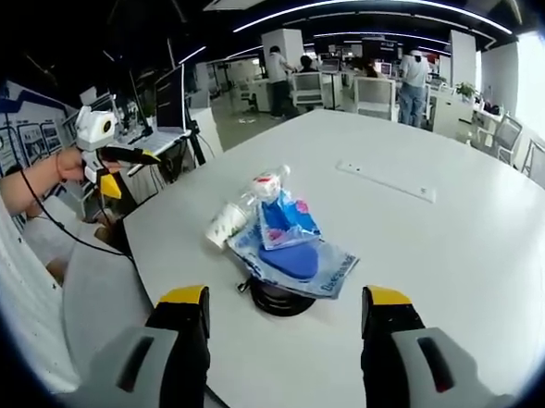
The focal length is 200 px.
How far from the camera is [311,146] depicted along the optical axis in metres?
0.68

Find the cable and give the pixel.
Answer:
(275, 299)

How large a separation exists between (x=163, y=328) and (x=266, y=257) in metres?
0.26

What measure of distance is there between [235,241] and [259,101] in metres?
4.32

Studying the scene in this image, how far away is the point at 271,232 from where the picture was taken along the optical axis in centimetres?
34.2

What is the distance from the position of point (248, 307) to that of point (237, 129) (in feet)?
11.67

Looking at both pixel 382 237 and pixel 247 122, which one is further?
pixel 247 122

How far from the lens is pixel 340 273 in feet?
0.84

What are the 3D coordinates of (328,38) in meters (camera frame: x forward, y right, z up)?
(2.312, 0.925, 2.818)

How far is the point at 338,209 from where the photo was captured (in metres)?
0.41

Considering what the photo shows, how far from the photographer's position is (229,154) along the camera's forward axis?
0.74 m

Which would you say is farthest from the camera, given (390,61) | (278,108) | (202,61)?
(202,61)

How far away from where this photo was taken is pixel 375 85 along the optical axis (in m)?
1.56

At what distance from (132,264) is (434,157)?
995 mm

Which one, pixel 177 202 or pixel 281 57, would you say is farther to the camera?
pixel 281 57

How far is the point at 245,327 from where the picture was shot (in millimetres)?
252

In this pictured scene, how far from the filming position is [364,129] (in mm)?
756

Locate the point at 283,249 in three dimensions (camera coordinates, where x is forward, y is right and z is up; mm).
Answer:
(323, 19, -77)

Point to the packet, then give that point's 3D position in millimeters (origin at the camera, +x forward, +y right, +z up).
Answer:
(328, 272), at (269, 82, -102)
